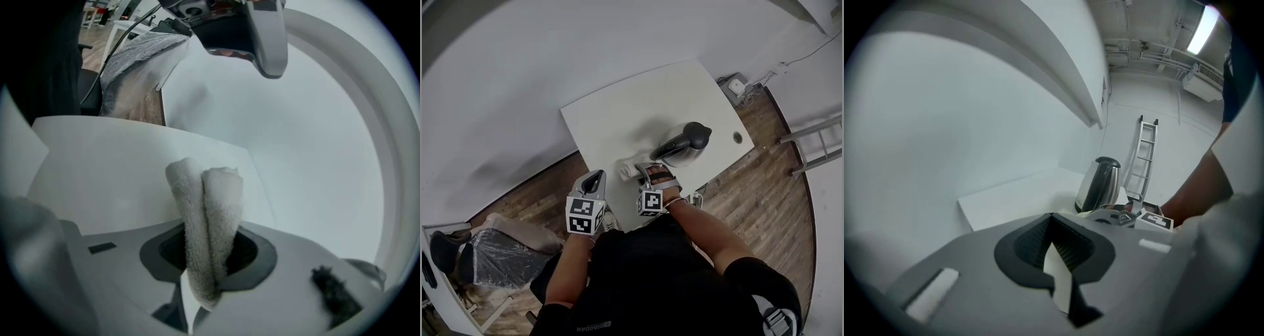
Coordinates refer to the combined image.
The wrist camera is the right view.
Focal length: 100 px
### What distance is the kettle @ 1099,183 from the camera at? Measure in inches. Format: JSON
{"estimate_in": 10.9}

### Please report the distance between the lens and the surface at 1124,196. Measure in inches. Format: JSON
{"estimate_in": 20.9}

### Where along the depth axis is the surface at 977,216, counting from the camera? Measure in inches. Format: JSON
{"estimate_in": 9.7}

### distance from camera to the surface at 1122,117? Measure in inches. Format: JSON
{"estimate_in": 68.3}

